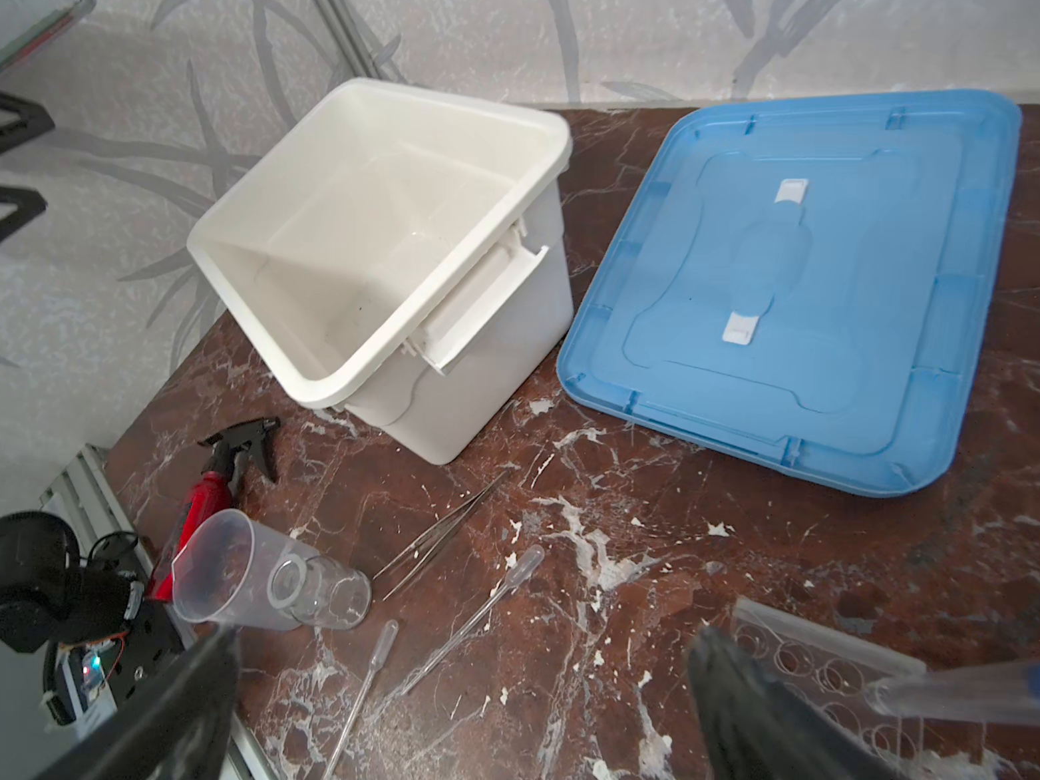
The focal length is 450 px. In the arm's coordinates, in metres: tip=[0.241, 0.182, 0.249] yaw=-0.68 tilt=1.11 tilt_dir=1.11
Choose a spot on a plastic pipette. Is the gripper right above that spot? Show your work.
Plastic pipette: pixel (525, 567)
Going straight down, the gripper lands at: (611, 691)
Error right in the image ~ -0.046 m
Error up in the image ~ 0.072 m
Image right, in the arm's axes = (cos(yaw), sin(yaw)) = (cos(-0.68), sin(-0.68)) = (0.778, -0.629)
Image up, in the arm's axes = (-sin(yaw), cos(yaw)) = (0.629, 0.778)
Move = error right * image right + error up * image up = -0.046 * (0.778, -0.629) + 0.072 * (0.629, 0.778) = (0.009, 0.085) m
Goal = tip + move = (0.241, 0.182) + (0.009, 0.085) = (0.250, 0.267) m
Length of the move = sqrt(0.009**2 + 0.085**2) = 0.085 m
Lined up (within 0.02 m)? 0.085 >= 0.02, so no
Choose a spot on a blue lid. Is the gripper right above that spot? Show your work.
Blue lid: pixel (809, 237)
Going straight down, the gripper lands at: (611, 691)
Error right in the image ~ 0.211 m
Error up in the image ~ 0.283 m
Image right, in the arm's axes = (cos(yaw), sin(yaw)) = (cos(-0.68), sin(-0.68)) = (0.778, -0.629)
Image up, in the arm's axes = (-sin(yaw), cos(yaw)) = (0.629, 0.778)
Move = error right * image right + error up * image up = 0.211 * (0.778, -0.629) + 0.283 * (0.629, 0.778) = (0.342, 0.087) m
Goal = tip + move = (0.241, 0.182) + (0.342, 0.087) = (0.583, 0.269) m
Length of the move = sqrt(0.342**2 + 0.087**2) = 0.353 m
Lined up (within 0.02 m)? 0.353 >= 0.02, so no
